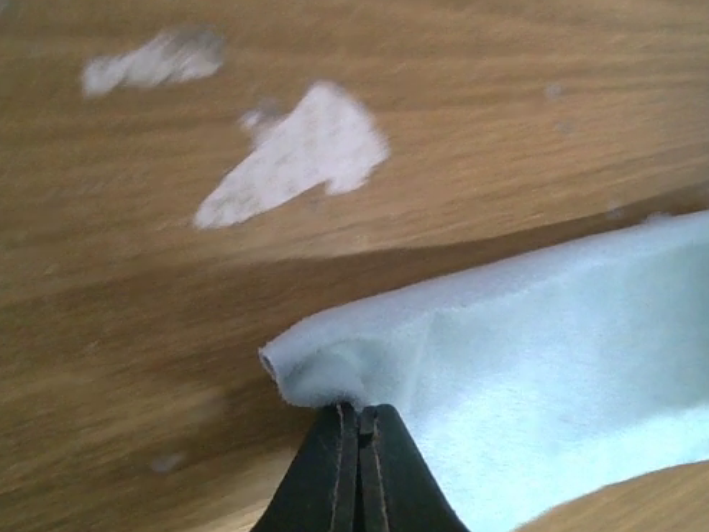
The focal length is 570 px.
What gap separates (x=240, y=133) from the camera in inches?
3.46

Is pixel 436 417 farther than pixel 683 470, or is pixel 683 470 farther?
pixel 683 470

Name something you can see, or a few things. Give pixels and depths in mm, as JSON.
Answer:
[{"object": "cloth", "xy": [575, 351], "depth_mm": 124}]

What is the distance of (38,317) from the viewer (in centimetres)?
8.2

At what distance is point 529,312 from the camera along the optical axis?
0.115 m

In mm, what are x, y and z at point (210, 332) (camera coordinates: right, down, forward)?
(-24, 11, 93)

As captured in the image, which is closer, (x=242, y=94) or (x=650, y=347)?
(x=242, y=94)

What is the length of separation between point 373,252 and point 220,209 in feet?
0.093

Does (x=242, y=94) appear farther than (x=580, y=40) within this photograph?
No

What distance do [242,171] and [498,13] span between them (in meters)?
0.056

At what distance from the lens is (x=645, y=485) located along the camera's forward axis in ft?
0.498

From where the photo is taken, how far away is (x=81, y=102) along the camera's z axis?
0.255 feet

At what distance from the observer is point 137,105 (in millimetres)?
81

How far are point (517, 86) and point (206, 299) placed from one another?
7.0 centimetres

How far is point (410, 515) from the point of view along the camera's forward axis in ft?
0.201

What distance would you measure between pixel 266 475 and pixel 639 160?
10.3cm

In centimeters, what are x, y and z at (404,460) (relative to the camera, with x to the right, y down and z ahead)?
(0.6, 2.5, 7.3)

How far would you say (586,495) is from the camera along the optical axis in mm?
142
